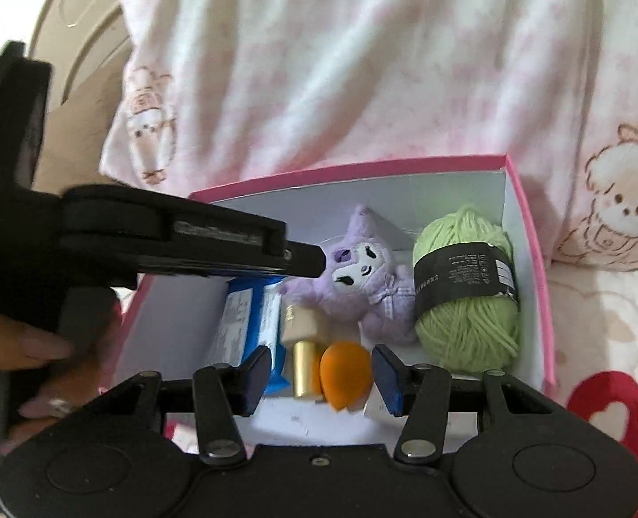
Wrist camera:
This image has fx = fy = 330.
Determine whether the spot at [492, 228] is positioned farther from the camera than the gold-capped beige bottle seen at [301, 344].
No
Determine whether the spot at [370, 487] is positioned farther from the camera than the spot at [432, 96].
No
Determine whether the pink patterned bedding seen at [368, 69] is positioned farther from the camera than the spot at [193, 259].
Yes
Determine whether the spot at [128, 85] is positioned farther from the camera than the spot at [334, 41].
Yes
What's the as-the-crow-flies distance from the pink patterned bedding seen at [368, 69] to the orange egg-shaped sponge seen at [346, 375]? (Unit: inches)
Roughly 9.2 in
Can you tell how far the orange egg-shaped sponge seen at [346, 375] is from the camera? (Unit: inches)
Roughly 9.0 in
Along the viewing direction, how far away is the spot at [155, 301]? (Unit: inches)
Roughly 10.2 in
